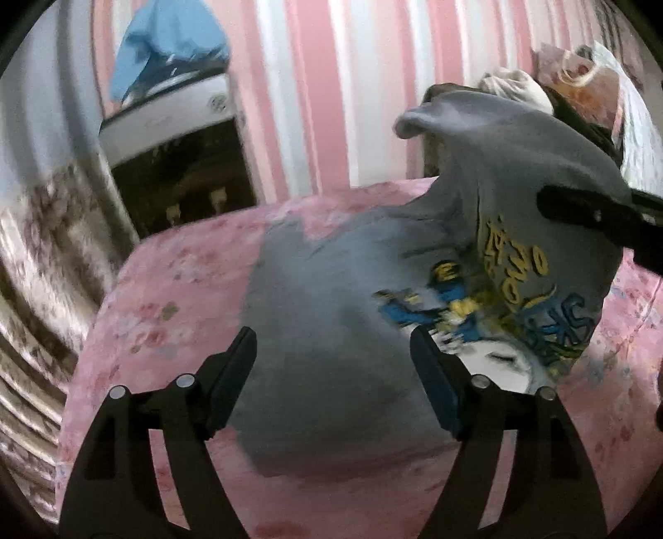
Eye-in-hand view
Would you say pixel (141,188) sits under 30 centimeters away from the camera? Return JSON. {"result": false}
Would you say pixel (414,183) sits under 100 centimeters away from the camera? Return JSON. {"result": true}
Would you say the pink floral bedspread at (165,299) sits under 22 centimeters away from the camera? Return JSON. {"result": false}
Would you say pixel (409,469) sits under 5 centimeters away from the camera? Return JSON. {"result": false}
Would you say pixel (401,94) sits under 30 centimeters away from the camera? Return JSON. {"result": false}
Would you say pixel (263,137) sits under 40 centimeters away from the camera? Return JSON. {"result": false}
